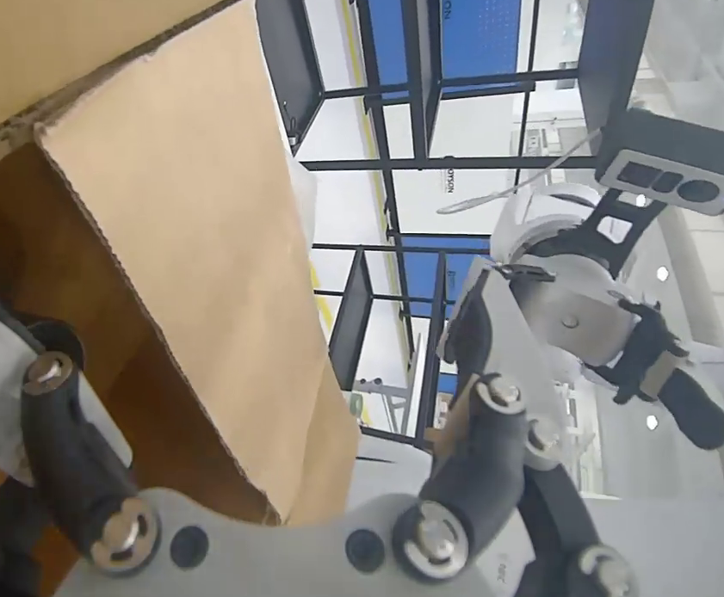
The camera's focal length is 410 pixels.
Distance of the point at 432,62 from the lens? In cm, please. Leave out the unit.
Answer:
98.5
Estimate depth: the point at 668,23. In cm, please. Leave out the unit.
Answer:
498.2
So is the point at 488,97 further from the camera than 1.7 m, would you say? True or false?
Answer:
True.
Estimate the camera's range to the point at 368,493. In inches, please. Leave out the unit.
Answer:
21.2
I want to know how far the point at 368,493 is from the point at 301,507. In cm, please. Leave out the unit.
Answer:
30.2
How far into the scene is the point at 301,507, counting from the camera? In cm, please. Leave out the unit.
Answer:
26.2
